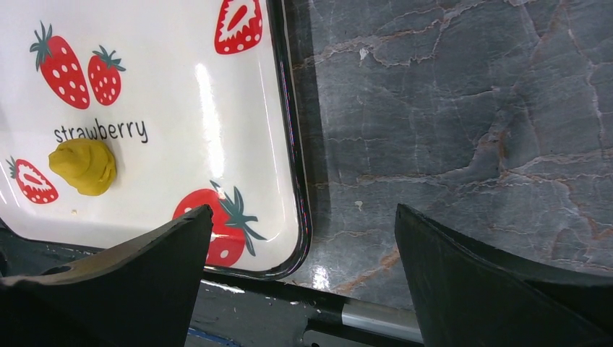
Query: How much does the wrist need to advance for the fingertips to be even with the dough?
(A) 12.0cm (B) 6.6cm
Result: B
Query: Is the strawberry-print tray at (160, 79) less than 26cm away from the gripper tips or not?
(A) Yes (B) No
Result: A
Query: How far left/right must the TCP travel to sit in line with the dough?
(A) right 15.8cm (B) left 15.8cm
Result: B
